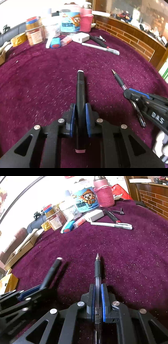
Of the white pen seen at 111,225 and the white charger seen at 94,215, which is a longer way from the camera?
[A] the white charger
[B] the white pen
A
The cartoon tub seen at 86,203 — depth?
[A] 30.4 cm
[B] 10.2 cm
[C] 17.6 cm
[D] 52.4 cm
A
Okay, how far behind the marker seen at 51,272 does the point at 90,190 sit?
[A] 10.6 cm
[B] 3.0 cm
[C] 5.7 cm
A
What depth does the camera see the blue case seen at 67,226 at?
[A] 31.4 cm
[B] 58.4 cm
A
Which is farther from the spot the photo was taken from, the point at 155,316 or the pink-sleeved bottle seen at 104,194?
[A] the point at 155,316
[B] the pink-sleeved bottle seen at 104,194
B
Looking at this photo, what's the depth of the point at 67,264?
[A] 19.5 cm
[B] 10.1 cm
A
